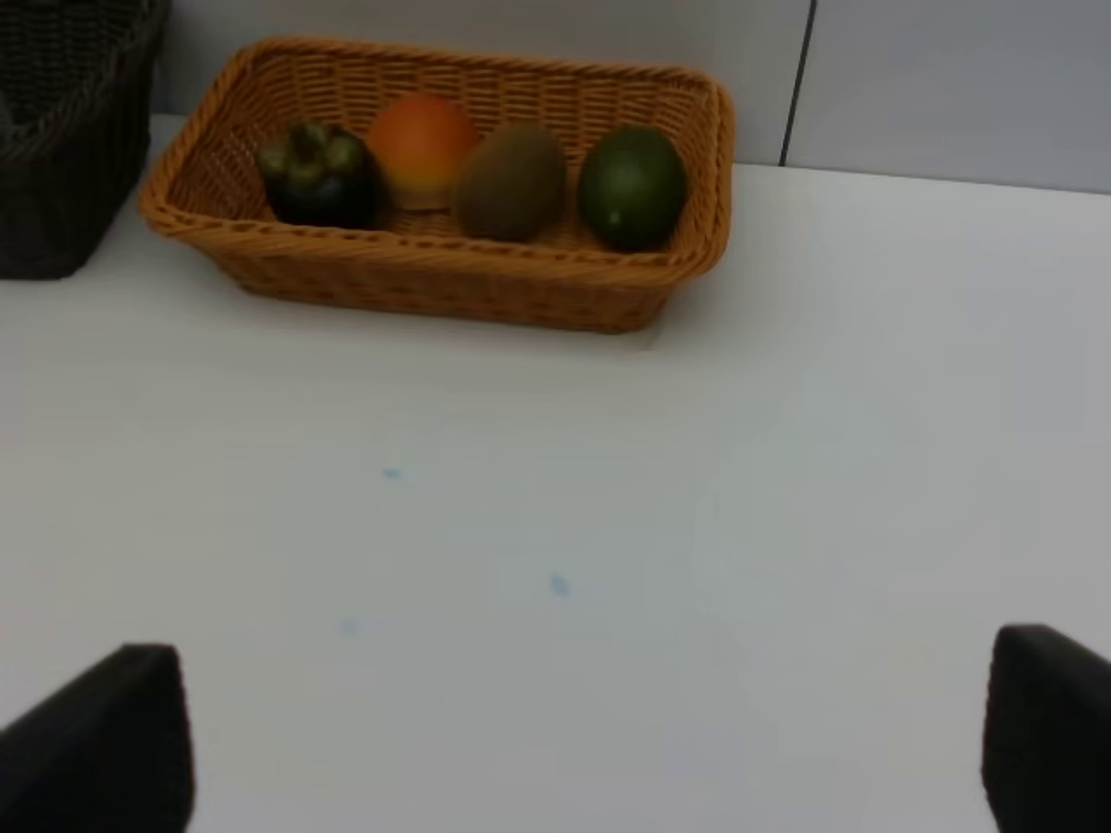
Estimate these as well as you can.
Can you estimate how wide the orange-red fruit actually is? Answer in m. Round it.
0.06 m
How long does the orange basket at 202,195 measure from end to end? Answer in m. Round it.
0.30 m
How far from the camera would you say the orange basket at 202,195 is? Answer in m. Round it.
0.57 m
